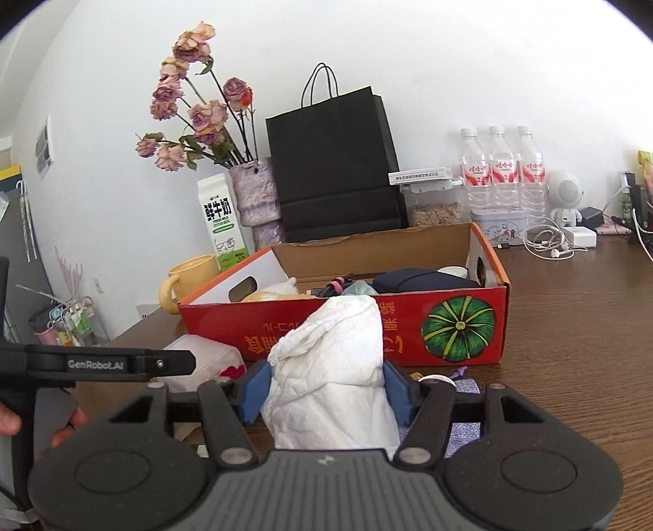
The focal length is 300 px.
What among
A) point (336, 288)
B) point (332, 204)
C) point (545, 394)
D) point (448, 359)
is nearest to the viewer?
point (545, 394)

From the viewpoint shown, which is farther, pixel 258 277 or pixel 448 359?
pixel 258 277

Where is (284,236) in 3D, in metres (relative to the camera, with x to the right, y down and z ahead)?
(-0.100, -0.136, 0.697)

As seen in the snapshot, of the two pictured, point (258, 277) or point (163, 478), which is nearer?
point (163, 478)

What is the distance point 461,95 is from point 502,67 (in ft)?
0.42

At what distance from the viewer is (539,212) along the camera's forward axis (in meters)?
0.49

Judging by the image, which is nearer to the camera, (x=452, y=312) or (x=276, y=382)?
(x=276, y=382)

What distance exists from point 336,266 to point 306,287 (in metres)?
0.06

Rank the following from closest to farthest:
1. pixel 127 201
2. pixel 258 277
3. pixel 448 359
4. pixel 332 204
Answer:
1. pixel 448 359
2. pixel 258 277
3. pixel 332 204
4. pixel 127 201

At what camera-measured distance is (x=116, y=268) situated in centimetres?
119.1

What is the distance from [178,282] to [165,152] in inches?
12.47

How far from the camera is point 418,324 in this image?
0.735 feet

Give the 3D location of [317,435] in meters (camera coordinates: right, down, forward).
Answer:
(-0.004, 0.053, 0.107)

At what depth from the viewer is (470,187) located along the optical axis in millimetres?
530

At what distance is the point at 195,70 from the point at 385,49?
0.56 metres

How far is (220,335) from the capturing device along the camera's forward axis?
1.001ft

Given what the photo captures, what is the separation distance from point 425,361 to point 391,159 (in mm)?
431

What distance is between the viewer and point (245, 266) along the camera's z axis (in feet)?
1.42

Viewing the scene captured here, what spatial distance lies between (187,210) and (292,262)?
59.1 centimetres

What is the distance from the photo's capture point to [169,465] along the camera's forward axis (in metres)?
0.05

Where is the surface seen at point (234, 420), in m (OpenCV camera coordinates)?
(-0.023, 0.032, 0.069)

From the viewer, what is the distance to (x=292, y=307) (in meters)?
0.26

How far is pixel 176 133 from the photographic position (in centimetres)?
77.7
